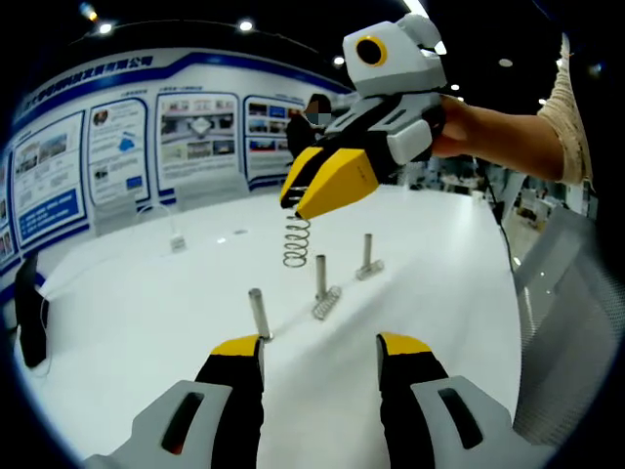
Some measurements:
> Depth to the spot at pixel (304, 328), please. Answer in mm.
about 201 millimetres
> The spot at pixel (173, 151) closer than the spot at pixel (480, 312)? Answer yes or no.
no
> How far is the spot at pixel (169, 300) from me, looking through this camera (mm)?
about 232 millimetres
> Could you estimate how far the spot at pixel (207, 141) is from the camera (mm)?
about 1756 millimetres
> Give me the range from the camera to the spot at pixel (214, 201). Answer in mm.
about 1020 millimetres
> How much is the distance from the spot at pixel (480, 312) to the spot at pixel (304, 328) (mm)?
about 221 millimetres
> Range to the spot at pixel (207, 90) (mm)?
about 1545 millimetres
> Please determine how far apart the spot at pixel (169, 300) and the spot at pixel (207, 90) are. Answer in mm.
about 2313 millimetres
